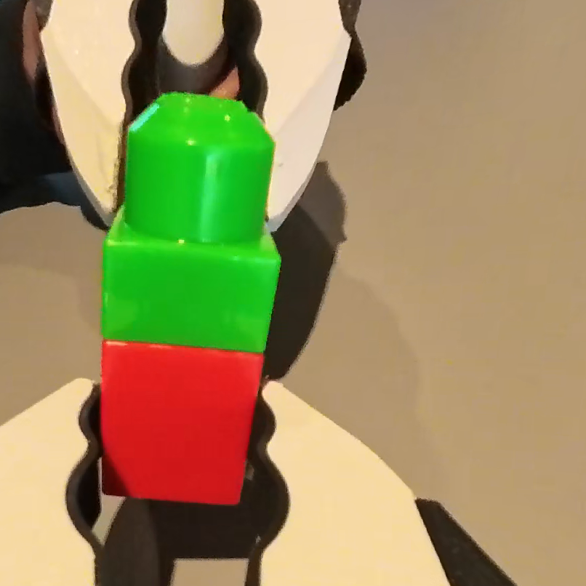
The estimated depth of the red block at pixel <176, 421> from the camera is 11.3 cm.
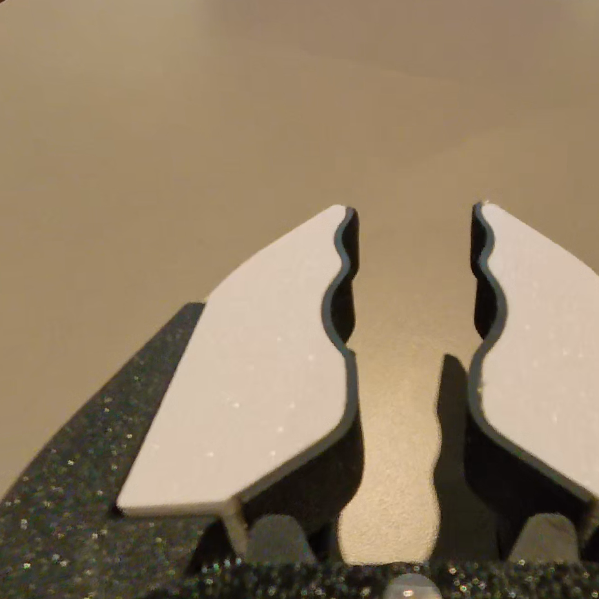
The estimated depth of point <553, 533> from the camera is 5.7 cm.
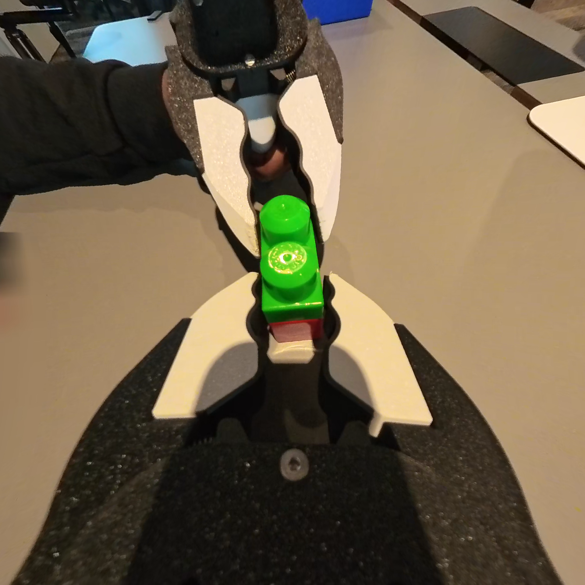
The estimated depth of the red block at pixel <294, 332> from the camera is 15.2 cm.
